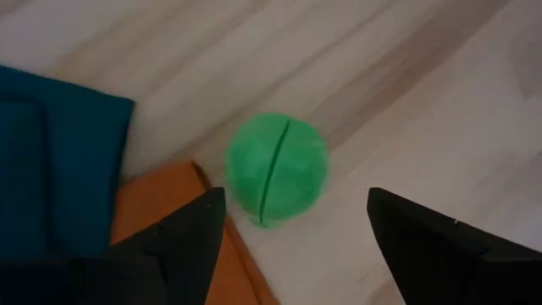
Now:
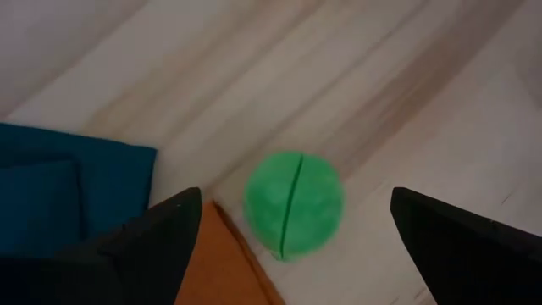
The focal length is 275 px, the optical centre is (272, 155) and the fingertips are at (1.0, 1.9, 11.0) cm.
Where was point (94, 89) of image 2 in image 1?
[65, 26]
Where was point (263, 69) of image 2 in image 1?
[254, 28]
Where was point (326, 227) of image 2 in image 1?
[308, 194]
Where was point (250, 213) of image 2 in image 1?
[231, 175]
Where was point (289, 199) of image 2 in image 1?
[273, 162]
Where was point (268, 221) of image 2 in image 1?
[249, 185]
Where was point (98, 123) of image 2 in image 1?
[69, 65]
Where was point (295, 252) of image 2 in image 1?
[275, 218]
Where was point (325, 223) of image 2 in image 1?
[308, 190]
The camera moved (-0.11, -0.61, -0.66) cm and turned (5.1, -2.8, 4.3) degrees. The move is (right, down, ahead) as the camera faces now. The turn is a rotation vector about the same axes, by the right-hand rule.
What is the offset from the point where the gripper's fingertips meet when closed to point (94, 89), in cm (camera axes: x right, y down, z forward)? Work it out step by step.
Same point in image 1: (65, 26)
Lens distortion: small
Corrected for the turn = (65, 26) rotated by (-5.1, 2.8, -4.3) degrees = (84, 73)
Disparity in y = 73 − 89 = -16 px
Pixels from centre = 73 − 155 = -82 px
Depth = (focal length × move down − pixels from centre × move ahead) ÷ disparity = (275 × (-0.61) − (-82) × (-0.66)) ÷ (-16) = (-167.75 − 54.12) ÷ (-16) = -221.87 ÷ (-16) = 13.9 cm
Right of the camera = (x − centre x) × depth ÷ focal length = (94 − 272) × 13.9 ÷ 275 = -9.0 cm
Down from the camera = (y − centre y) × depth ÷ focal length = (89 − 155) × 13.9 ÷ 275 = -3.3 cm
Offset = (right, down, depth) − fingertips = (-9.0, -3.3, 13.9) − (1.0, 1.9, 11.0) = (-10.0, -5.2, 2.9) cm
Would the fingertips close on that exact spot? no
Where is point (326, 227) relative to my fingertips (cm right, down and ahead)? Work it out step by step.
Same point in image 1: (308, 194)
Lens distortion: small
Corrected for the turn = (308, 194) rotated by (-5.1, 2.8, -4.3) degrees = (326, 216)
Disparity in y = 216 − 227 = -11 px
Pixels from centre = 216 − 155 = 61 px
Depth = (focal length × move down − pixels from centre × move ahead) ÷ disparity = (275 × (-0.61) − 61 × (-0.66)) ÷ (-11) = (-167.75 − (-40.26)) ÷ (-11) = -127.49 ÷ (-11) = 11.6 cm
Right of the camera = (x − centre x) × depth ÷ focal length = (326 − 272) × 11.6 ÷ 275 = 2.3 cm
Down from the camera = (y − centre y) × depth ÷ focal length = (227 − 155) × 11.6 ÷ 275 = 3.0 cm
Offset = (right, down, depth) − fingertips = (2.3, 3.0, 11.6) − (1.0, 1.9, 11.0) = (1.3, 1.1, 0.6) cm
Would the fingertips close on that exact spot? maybe
